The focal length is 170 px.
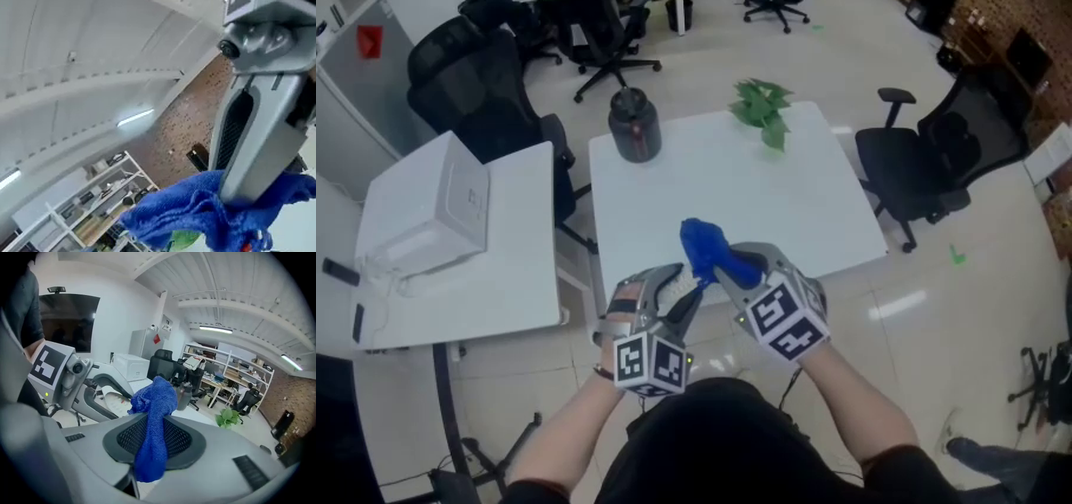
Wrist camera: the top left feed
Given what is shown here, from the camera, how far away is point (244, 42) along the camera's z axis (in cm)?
10.9

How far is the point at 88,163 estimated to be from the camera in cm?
439.1

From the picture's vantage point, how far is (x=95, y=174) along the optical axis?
11.310ft

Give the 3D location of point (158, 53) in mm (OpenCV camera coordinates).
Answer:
(-57, -1424, 3561)

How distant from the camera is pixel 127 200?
109.81 inches

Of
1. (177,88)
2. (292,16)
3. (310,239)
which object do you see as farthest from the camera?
(177,88)

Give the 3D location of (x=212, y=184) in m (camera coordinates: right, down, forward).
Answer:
(0.038, 0.042, 0.117)

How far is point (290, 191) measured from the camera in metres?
0.093

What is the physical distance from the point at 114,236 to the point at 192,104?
3.685m

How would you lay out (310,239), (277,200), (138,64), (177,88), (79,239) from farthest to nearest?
(177,88) > (138,64) > (79,239) > (310,239) > (277,200)

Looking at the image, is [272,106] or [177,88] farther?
[177,88]

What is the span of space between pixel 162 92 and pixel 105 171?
2717 mm

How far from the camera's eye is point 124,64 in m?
3.266

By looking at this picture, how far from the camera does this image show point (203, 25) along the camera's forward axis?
11.290 feet

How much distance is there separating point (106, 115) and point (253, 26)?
170.44 inches

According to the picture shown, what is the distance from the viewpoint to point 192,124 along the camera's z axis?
4891 mm

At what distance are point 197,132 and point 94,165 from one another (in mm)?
2761

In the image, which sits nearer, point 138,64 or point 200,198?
point 200,198

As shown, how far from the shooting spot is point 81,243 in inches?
98.15

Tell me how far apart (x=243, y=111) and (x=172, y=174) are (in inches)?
226.61

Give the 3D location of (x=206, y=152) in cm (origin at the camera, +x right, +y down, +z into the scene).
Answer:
(132.2, 72.0, 479.0)

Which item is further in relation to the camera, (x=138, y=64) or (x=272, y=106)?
(x=138, y=64)

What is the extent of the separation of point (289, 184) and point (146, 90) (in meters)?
4.571
